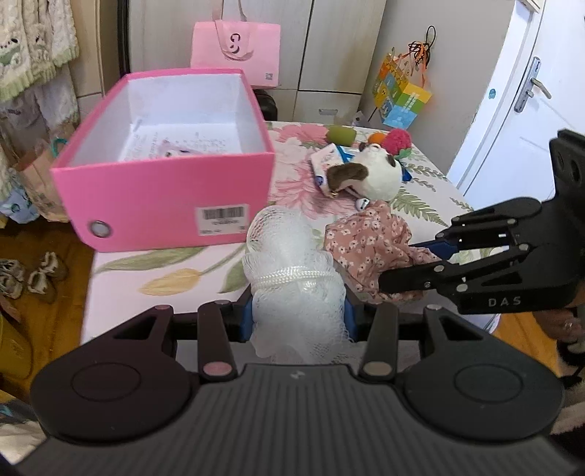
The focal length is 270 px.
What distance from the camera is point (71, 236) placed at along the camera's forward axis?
0.962 m

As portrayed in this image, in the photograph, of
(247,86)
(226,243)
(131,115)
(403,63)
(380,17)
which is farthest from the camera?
(380,17)

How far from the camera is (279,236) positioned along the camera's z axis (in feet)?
0.436

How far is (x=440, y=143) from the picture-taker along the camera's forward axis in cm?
80.3

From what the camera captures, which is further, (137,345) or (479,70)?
(479,70)

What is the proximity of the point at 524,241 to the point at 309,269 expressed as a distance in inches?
5.98

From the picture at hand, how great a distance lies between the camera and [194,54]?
74.4cm

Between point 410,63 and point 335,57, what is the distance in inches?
14.16

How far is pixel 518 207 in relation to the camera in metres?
0.171

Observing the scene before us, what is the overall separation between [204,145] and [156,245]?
0.206m

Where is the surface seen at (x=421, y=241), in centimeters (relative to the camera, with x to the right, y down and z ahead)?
(16.5, 2.0, 33.3)

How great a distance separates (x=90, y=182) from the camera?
178mm

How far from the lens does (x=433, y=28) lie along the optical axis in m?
0.699

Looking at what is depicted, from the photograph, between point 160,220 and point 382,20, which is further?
point 382,20

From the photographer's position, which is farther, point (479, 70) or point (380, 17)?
point (380, 17)

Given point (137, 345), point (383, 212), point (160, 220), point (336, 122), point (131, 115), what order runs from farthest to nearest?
point (336, 122) > point (131, 115) > point (160, 220) > point (383, 212) > point (137, 345)

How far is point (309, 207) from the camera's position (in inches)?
13.51

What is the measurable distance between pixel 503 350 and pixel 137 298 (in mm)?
261

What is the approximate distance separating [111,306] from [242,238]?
5.98 inches

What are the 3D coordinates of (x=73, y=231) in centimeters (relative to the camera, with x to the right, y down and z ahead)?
(-105.5, 2.6, 98.2)

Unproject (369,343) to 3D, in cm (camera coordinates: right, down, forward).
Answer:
(2.2, 3.4, 7.3)

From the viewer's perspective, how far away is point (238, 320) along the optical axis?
4.01 inches

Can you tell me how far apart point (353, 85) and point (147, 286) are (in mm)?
1250
